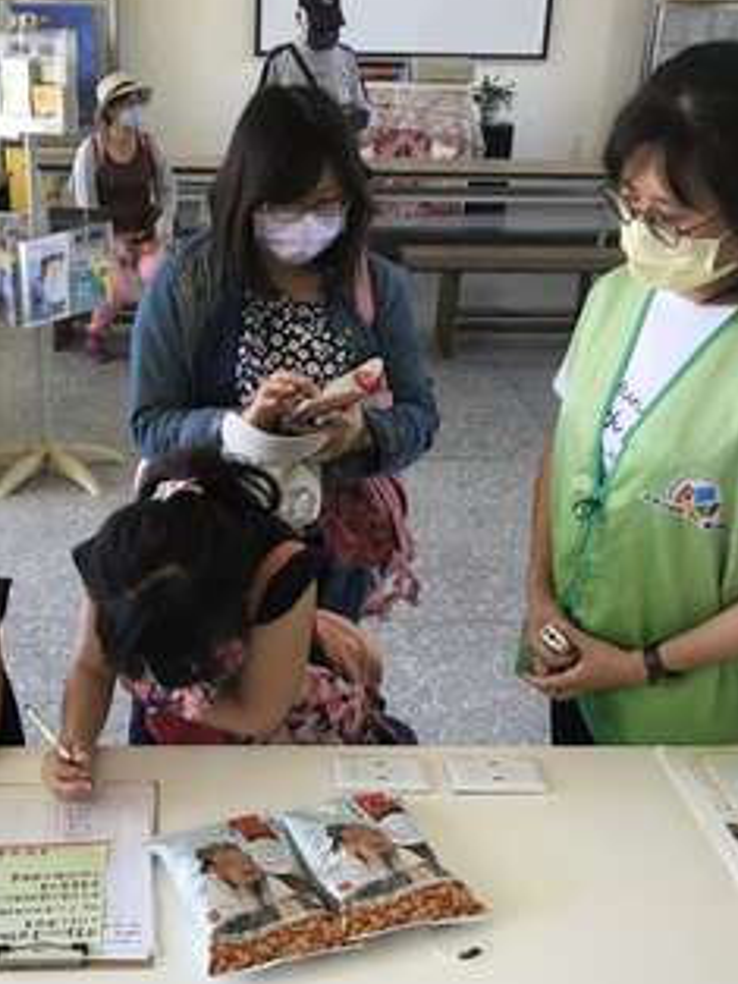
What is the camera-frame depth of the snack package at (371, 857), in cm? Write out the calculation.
Edge pixels: (283, 817), (484, 912)
Real size parallel to the image plane ≈ 21.1 cm
Apparent size = sqrt((484 - 283)^2 + (912 - 817)^2) = 222 px
Focal length ≈ 1240 px
Depth = focal length * real size / apparent size = 1240 * 21.1 / 222 = 117.9 cm
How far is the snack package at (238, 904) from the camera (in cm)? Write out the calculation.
Edge pixels: (218, 821), (282, 963)
Real size parallel to the image plane ≈ 14.5 cm
Apparent size = sqrt((282 - 218)^2 + (963 - 821)^2) = 156 px
Depth = focal length * real size / apparent size = 1240 * 14.5 / 156 = 115.3 cm
